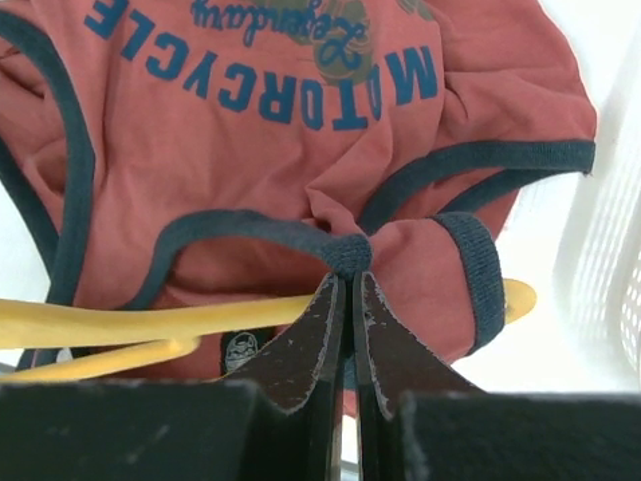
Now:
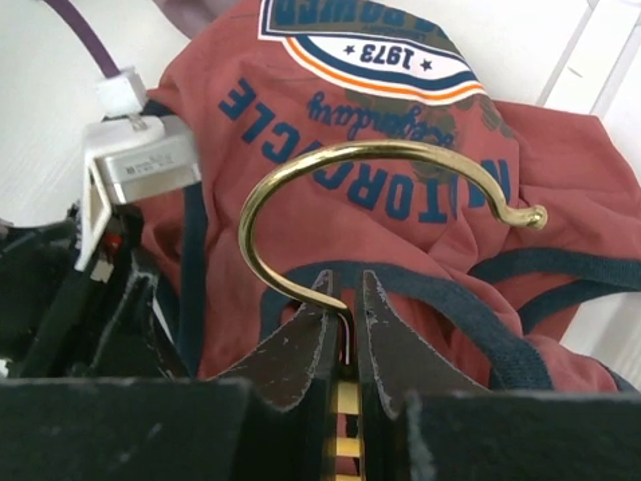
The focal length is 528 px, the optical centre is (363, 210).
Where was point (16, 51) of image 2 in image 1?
out of view
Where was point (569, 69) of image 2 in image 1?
out of view
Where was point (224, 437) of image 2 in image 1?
on the gripper
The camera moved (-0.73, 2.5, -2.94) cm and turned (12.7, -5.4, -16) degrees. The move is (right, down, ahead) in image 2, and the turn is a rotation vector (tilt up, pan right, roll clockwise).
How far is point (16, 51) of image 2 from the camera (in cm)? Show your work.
In image 1: out of view, so can't triangulate
Estimated depth ≈ 44.0 cm
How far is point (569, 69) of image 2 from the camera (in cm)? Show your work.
In image 1: out of view, so can't triangulate
Estimated depth ≈ 36.0 cm
